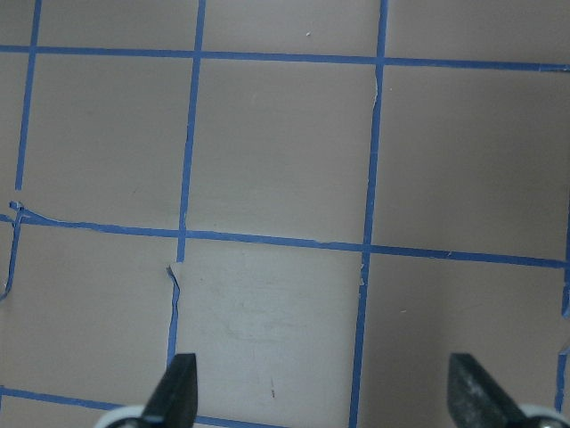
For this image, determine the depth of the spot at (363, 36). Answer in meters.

0.531

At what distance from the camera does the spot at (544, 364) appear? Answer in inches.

19.6

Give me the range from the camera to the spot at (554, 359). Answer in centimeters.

49.7

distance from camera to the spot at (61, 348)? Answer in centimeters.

55.9

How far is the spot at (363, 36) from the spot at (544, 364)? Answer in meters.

0.465

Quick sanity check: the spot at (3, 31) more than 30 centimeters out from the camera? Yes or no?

Yes

